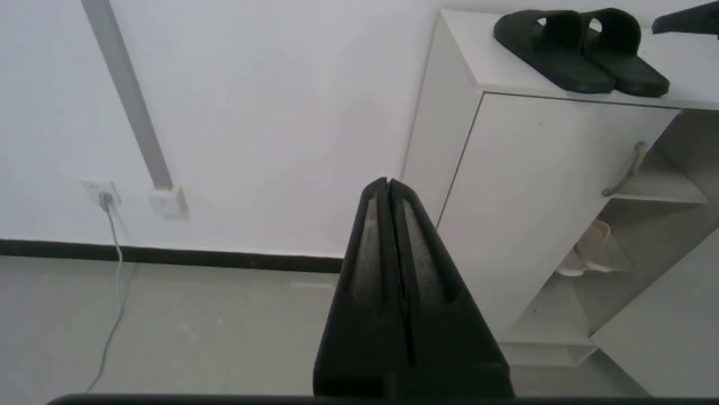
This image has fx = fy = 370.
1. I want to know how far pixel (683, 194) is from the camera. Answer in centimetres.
Its depth is about 74.6 centimetres.
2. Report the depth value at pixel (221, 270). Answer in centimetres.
It's roughly 123.1 centimetres from the lens.
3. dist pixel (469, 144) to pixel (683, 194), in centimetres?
I get 56.3 centimetres.
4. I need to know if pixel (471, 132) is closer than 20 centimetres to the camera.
Nope
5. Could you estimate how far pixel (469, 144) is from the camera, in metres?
Roughly 0.519 metres.
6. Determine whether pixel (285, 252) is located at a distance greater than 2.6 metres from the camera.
Nope
